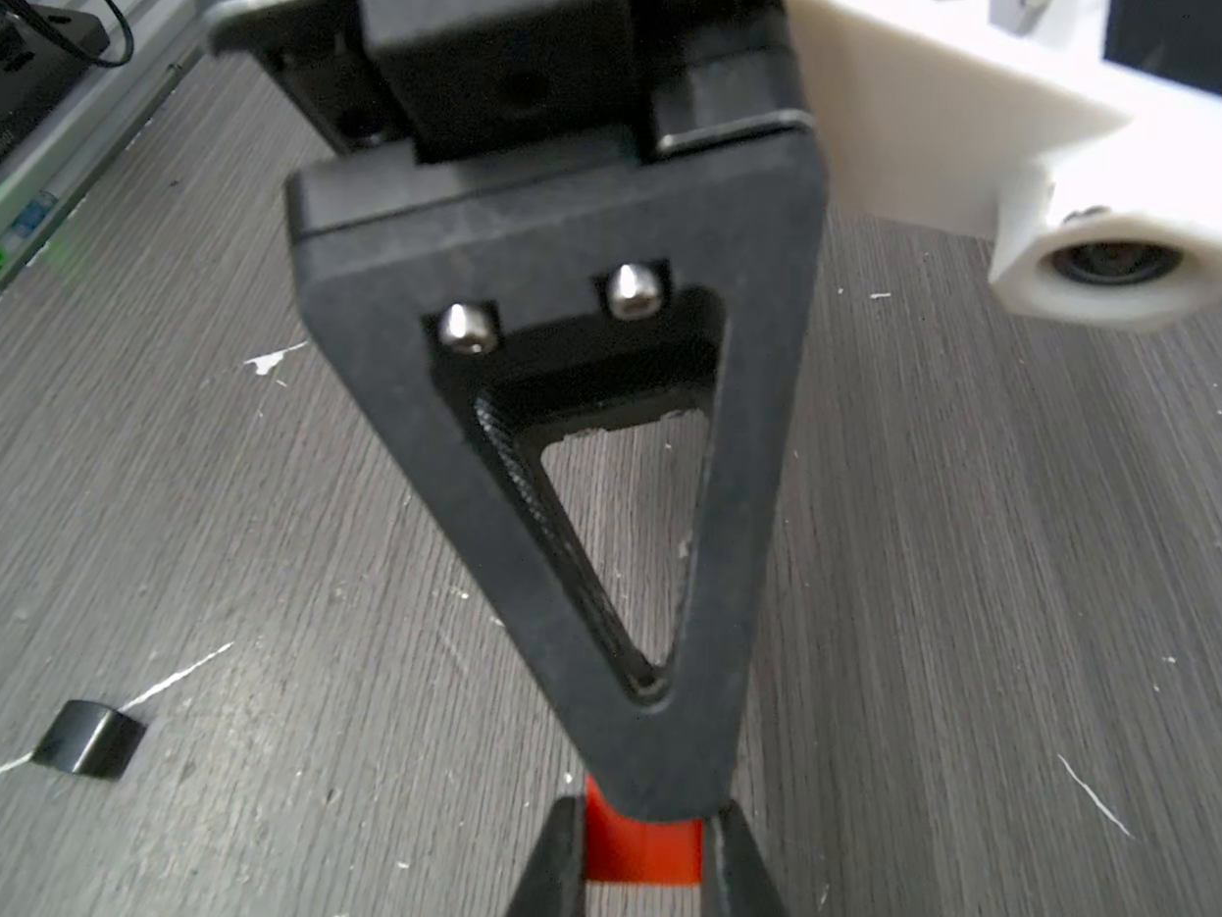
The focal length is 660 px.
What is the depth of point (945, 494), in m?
0.238
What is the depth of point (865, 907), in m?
0.167
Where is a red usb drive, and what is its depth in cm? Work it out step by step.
Location: (642, 864)
Endpoints: (586, 830), (703, 832)
Size in the image = √((703 − 586)² + (832 − 830)²) = 117 px
Physical size ≈ 1.6 cm
Depth = focal length × physical size ÷ size in the image = 660 × 1.6 ÷ 117 = 9.0 cm
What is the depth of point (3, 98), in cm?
27.5
